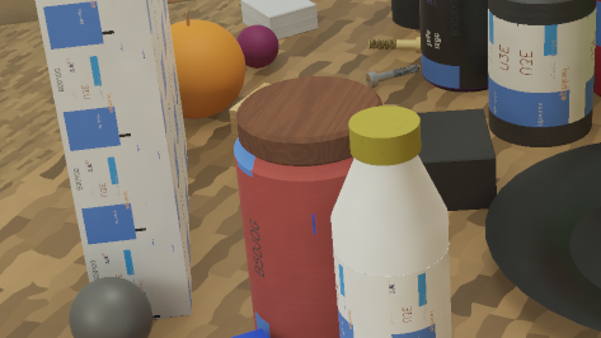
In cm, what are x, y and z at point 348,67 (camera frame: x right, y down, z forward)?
(3.7, -7.7, 93.8)

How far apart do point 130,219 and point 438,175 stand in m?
0.20

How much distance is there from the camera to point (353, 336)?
0.55 meters

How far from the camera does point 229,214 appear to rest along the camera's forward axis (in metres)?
0.76

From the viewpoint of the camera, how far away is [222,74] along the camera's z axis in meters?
0.85

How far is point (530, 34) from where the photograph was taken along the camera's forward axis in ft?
2.52

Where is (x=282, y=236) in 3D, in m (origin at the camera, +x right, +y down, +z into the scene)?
(-0.008, 0.032, 0.585)

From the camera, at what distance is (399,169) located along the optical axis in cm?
51.8

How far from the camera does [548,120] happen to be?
794mm

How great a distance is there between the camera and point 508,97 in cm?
79.7

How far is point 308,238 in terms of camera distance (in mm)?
581

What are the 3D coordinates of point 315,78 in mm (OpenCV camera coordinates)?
(8, -45, 616)

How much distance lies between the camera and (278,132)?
567mm
